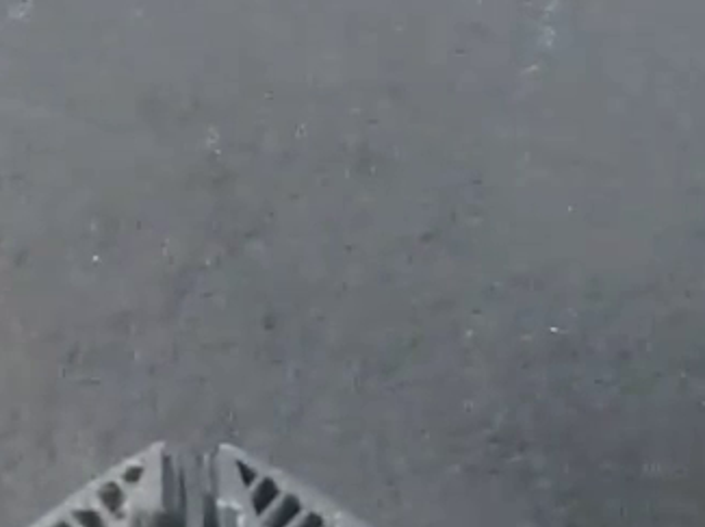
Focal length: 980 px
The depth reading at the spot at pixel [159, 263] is 28 centimeters.
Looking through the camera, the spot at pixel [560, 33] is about 31 centimeters away.
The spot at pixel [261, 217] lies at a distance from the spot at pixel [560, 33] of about 11 centimeters.
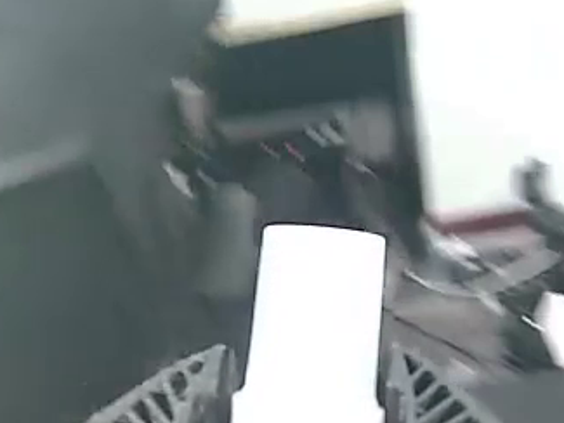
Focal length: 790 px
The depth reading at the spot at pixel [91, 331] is 80 centimeters.
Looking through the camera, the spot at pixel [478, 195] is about 197 centimeters away.
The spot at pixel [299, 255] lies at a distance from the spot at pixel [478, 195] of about 191 centimeters.
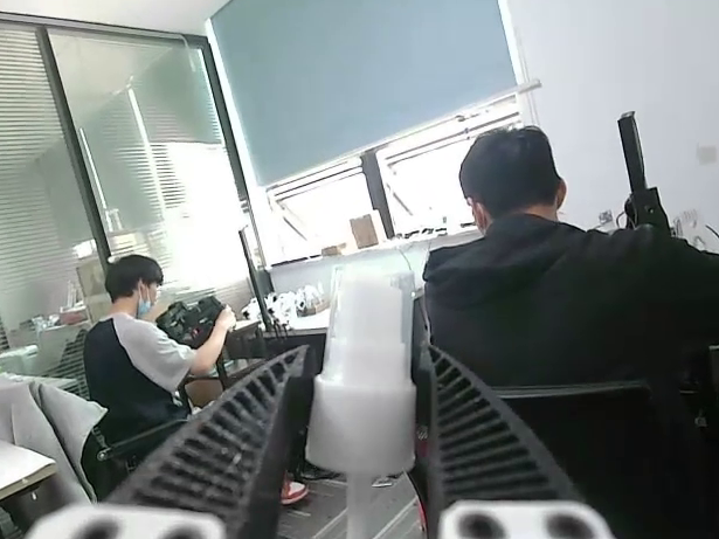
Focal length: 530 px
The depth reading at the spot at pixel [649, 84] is 182 centimeters.
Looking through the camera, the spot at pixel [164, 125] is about 318 centimeters away.
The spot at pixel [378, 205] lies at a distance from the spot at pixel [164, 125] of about 147 centimeters.
